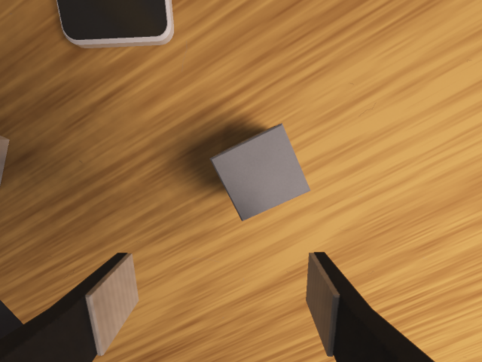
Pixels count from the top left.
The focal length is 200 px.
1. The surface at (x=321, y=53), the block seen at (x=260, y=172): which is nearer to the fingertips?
block seen at (x=260, y=172)
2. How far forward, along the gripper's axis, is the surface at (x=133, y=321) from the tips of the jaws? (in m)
0.074
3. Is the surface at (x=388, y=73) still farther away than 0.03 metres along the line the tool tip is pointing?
Yes
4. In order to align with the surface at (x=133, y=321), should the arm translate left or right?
left
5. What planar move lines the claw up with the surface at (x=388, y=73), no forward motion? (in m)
right: 0.106 and up: 0.098
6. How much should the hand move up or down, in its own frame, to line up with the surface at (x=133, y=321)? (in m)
down: 0.105
